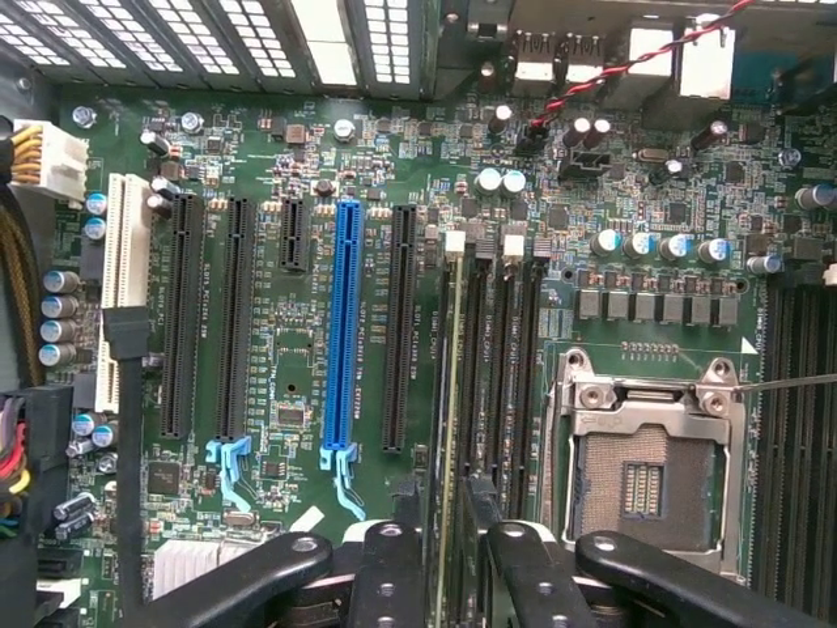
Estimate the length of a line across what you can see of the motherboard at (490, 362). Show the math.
Actual size ~ 26.7 cm
Edges: (57, 356), (763, 366)
Apparent size = sqrt((763 - 57)**2 + (366 - 356)**2) = 706 px
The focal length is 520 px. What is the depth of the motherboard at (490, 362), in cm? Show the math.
Distance = focal length * actual size / apparent size = 520 * 26.7 / 706 = 19.7 cm
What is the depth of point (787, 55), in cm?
18.2
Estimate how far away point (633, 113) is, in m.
0.196
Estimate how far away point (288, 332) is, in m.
0.196
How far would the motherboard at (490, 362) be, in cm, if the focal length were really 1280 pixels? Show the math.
Distance = focal length * actual size / apparent size = 1280 * 26.7 / 706 = 48.4 cm
